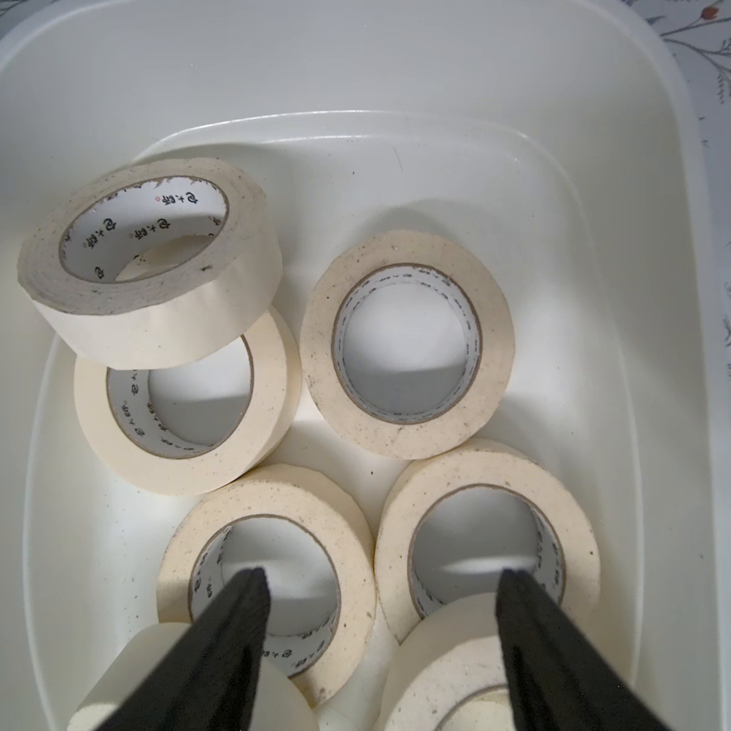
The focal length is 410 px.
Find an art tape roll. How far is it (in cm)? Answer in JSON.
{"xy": [398, 257], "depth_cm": 22.9}
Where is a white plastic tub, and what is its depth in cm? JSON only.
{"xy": [499, 123], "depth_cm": 26.7}
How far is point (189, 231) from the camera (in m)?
0.262
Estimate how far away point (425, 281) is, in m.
0.252
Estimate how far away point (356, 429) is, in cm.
22.4
